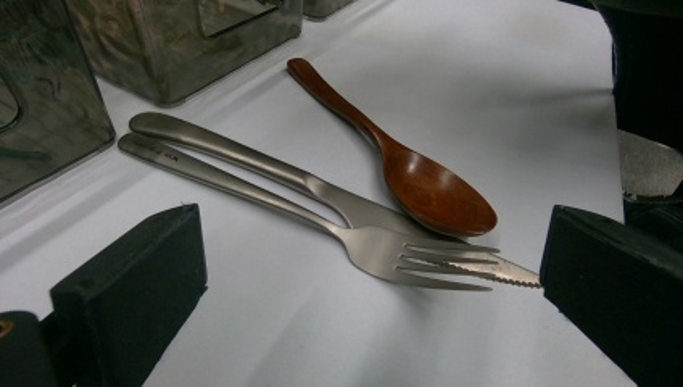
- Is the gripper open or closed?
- It is open
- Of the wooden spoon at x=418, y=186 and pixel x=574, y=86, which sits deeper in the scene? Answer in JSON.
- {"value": "pixel x=574, y=86"}
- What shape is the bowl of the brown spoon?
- The bowl of the brown spoon is oval.
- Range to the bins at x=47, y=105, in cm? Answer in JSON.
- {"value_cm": 15.0}
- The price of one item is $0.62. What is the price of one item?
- The price of one item is $0.62.
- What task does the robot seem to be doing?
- Picking up or sorting cutlery
